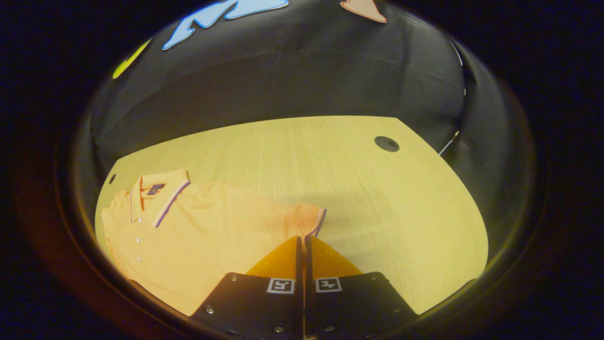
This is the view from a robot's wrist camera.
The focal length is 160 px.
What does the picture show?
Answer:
A fisheye view from above a gripper shows a collared shirt lying on a pale wooden table, with a black backdrop behind it.
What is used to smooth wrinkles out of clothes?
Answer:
An iron or a steamer.
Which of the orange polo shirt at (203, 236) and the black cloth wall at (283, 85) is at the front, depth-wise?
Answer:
orange polo shirt
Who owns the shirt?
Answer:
I can't tell from the photo who owns it.
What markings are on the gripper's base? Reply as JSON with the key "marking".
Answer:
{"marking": "black and white square tags"}
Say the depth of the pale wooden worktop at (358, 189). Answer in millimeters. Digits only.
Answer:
177
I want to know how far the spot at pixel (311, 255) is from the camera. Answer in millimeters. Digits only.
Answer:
101
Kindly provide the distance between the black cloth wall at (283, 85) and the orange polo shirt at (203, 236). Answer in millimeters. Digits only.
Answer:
345
